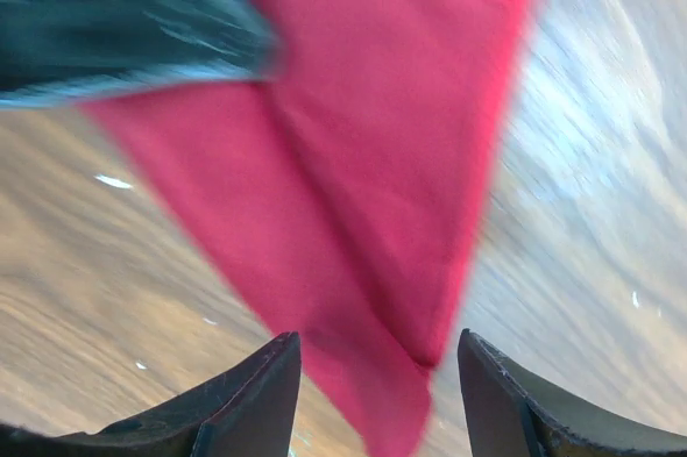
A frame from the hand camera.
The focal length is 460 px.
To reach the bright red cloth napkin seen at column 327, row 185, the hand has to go left.
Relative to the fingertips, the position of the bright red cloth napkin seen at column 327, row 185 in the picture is higher.
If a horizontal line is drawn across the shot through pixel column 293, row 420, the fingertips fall above it.
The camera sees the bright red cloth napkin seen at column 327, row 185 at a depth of 16.9 cm.
